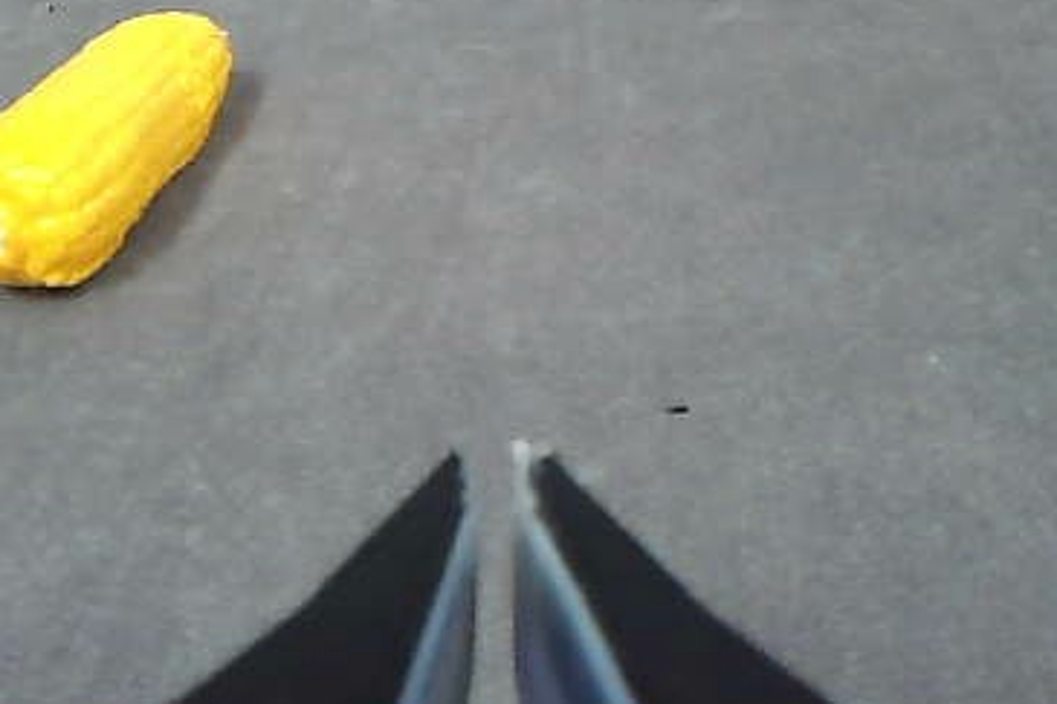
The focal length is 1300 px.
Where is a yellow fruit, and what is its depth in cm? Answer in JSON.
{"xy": [59, 175], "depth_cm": 34.1}
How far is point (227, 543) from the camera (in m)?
0.281
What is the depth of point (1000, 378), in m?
0.319
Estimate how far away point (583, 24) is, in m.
0.491
